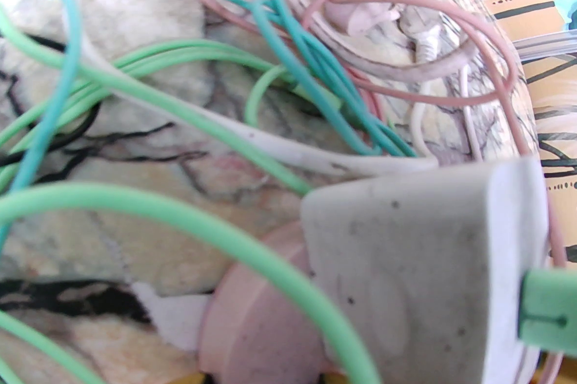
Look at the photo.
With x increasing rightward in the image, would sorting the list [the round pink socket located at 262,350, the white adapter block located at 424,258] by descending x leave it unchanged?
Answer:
no
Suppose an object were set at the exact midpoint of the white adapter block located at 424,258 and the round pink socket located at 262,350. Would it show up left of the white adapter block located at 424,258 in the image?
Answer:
yes
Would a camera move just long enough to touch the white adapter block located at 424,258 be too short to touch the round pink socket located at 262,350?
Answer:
yes
